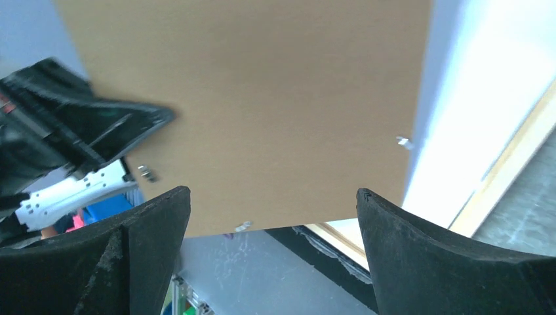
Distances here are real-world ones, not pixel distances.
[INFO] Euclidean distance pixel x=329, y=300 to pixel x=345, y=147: 12.4 inches
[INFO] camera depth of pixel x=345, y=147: 12.1 inches
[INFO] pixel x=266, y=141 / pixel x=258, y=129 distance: 0.6 inches
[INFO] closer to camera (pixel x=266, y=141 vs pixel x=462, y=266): pixel x=462, y=266
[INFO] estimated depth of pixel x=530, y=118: 10.4 inches
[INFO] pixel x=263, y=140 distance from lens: 11.6 inches
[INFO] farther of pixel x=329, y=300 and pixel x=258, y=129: pixel x=329, y=300
